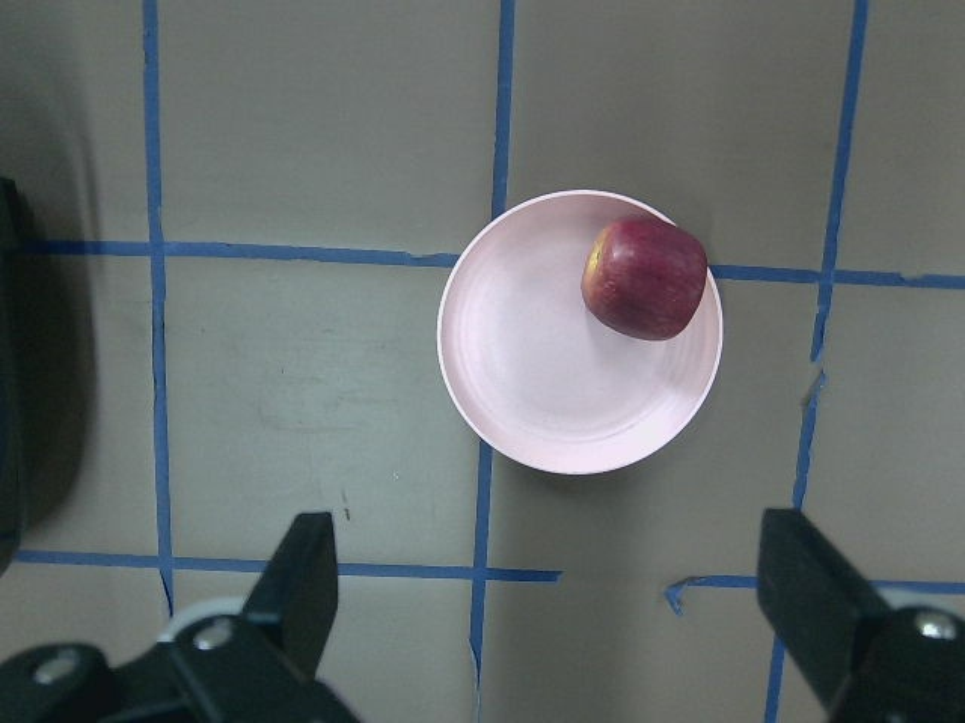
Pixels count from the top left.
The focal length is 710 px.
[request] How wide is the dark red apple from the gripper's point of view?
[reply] 7.5 cm
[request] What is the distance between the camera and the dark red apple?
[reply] 42.7 cm
